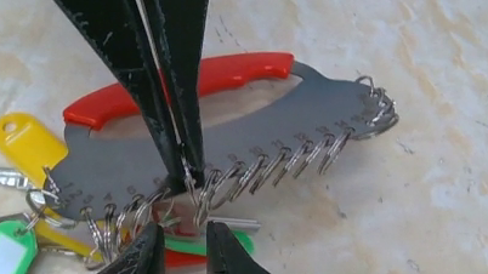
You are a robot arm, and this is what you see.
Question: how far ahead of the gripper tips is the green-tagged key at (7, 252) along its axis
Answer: 1.7 cm

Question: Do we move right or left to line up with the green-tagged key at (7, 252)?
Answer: Left

